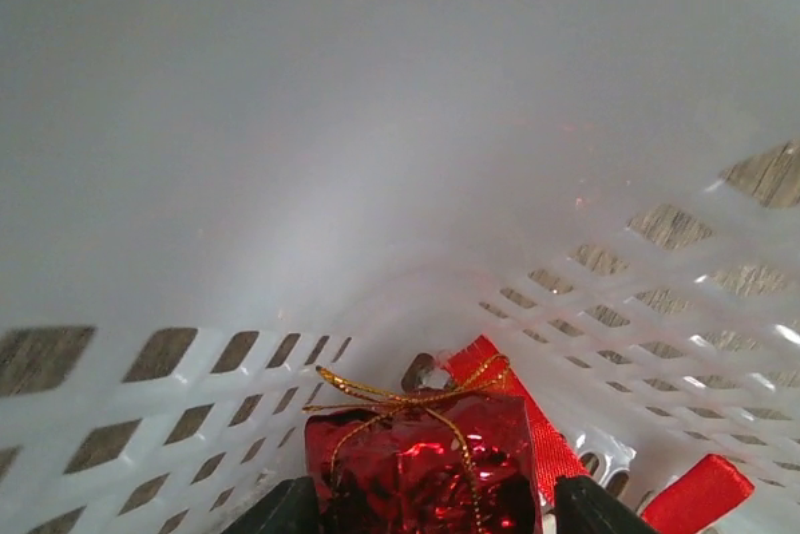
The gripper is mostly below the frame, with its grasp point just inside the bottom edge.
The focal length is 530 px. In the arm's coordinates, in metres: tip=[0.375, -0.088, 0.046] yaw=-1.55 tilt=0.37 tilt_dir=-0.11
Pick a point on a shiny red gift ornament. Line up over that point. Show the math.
Shiny red gift ornament: pixel (423, 475)
Where the gripper would land: (436, 510)
Error right in the picture ≈ -0.002 m
Error up in the picture ≈ 0.010 m
Picture right, in the arm's axes = (cos(yaw), sin(yaw)) = (cos(-1.55), sin(-1.55)) = (0.021, -1.000)
Picture up, in the arm's axes = (-sin(yaw), cos(yaw)) = (1.000, 0.021)
Move = error right × picture right + error up × picture up = -0.002 × (0.021, -1.000) + 0.010 × (1.000, 0.021) = (0.010, 0.002) m
Goal = tip + move = (0.375, -0.088) + (0.010, 0.002) = (0.385, -0.086) m
Distance to move = √(0.010² + 0.002²) = 0.010 m
Lined up to begin with (within 0.02 m)? 0.010 < 0.02, so yes
